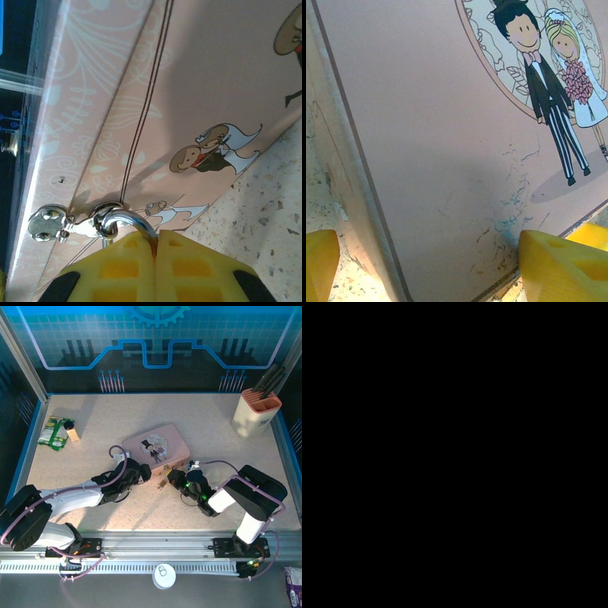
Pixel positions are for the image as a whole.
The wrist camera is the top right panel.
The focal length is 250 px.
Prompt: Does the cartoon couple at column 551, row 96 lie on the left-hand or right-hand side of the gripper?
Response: right

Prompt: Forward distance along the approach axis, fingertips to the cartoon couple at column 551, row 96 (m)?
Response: 0.06

